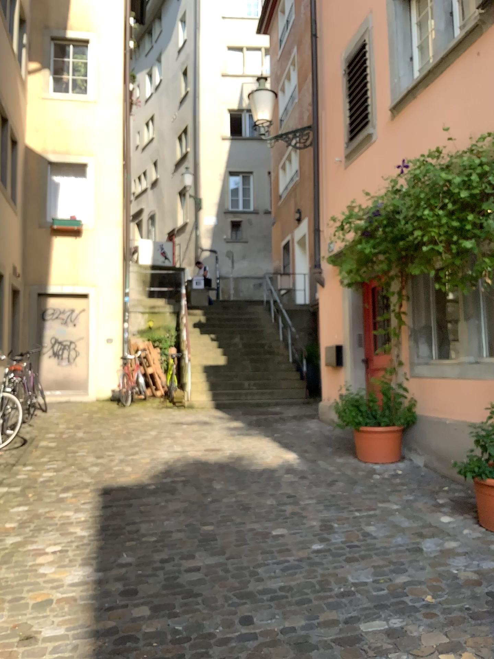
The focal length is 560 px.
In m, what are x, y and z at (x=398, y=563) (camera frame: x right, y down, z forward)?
(0.85, 1.33, 3.14)

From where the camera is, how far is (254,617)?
262 centimetres

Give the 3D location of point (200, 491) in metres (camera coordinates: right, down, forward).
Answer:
(-0.39, 1.35, 4.59)

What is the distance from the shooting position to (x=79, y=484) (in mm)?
4840

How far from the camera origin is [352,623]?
8.36ft

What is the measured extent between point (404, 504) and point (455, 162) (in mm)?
2576

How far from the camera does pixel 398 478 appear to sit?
15.5 ft

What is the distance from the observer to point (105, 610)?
271 centimetres

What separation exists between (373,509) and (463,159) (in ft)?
8.67

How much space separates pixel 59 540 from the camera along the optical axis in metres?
3.57

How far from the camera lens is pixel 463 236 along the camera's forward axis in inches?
162

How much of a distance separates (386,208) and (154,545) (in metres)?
3.27

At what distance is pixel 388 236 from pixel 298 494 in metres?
2.32

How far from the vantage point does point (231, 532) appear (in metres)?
3.67

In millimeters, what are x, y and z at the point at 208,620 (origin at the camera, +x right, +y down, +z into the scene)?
(-185, 1367, 2604)

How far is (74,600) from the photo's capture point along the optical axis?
282 cm
